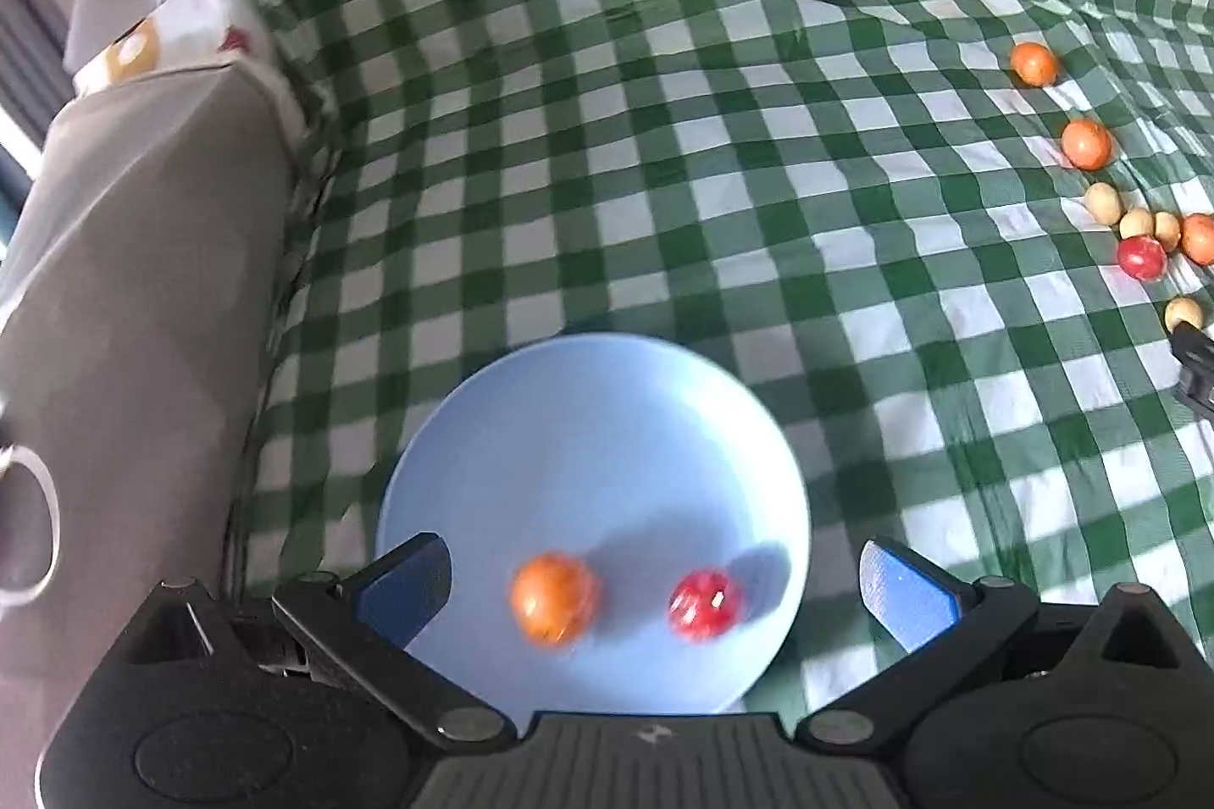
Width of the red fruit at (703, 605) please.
3.0 cm
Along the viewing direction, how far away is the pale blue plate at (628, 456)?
30.2 cm
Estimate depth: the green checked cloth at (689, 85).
42.3 cm
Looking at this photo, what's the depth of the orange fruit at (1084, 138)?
33.9 cm
